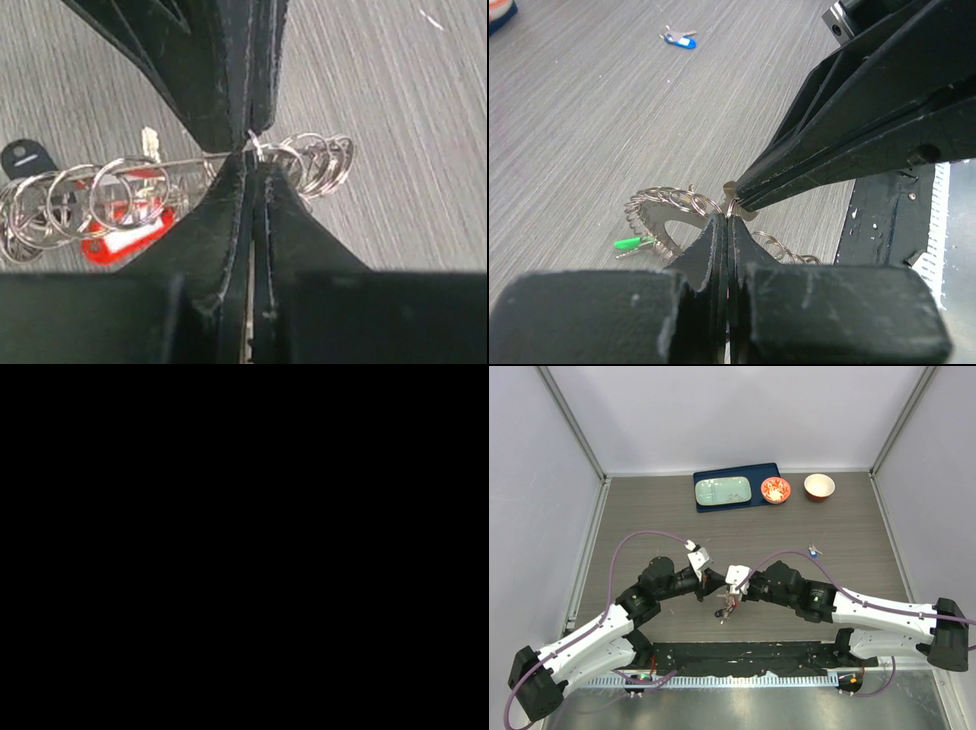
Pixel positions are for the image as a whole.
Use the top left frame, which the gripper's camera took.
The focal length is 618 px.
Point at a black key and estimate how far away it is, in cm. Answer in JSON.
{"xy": [23, 153], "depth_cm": 30.5}
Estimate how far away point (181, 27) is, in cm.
13.3
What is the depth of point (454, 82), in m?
0.428
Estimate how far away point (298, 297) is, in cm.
3.7
